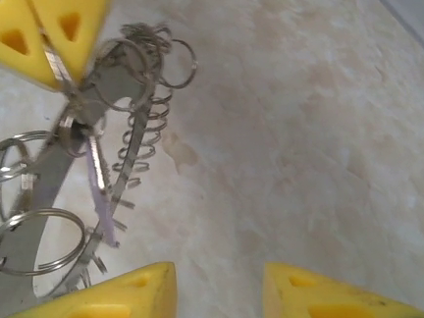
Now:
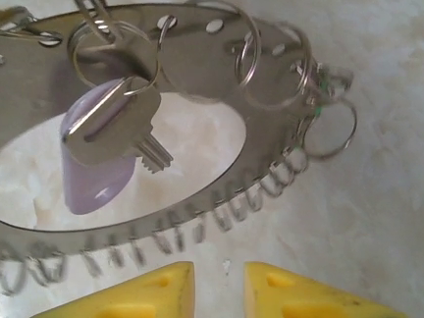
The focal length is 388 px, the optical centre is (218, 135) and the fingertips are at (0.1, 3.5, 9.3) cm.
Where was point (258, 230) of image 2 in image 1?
[174, 254]
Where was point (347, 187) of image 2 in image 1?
[253, 214]
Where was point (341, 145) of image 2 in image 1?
[247, 177]
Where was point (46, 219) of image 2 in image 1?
out of view
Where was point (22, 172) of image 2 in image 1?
out of view
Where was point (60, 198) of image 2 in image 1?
out of view
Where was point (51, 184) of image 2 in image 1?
out of view
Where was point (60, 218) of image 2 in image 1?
out of view
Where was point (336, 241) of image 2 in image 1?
[242, 262]
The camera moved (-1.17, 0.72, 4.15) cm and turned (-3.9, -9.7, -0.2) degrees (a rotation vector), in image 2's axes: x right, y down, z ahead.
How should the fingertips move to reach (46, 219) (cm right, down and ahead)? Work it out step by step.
Same point in image 1: out of view, so can't triangulate
Depth ≈ 27.4 cm
Right of the camera = (x - centre x) × depth / focal length = (46 - 218) × 27.4 / 388 = -12.1 cm
Down from the camera = (y - centre y) × depth / focal length = (219 - 135) × 27.4 / 388 = 5.9 cm
Offset = (right, down, depth) - fingertips = (-12.1, 5.9, 27.4) - (0.1, 3.5, 9.3) = (-12.2, 2.4, 18.1) cm
Would the fingertips close on that exact spot? no
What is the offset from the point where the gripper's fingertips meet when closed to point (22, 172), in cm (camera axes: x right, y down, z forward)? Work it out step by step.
Same point in image 1: out of view, so can't triangulate
Depth ≈ 28.8 cm
Right of the camera ≈ -14.7 cm
Down from the camera ≈ 2.7 cm
Offset = (right, down, depth) - fingertips = (-14.7, 2.7, 28.8) - (0.1, 3.5, 9.3) = (-14.8, -0.8, 19.5) cm
Would the fingertips close on that exact spot? no
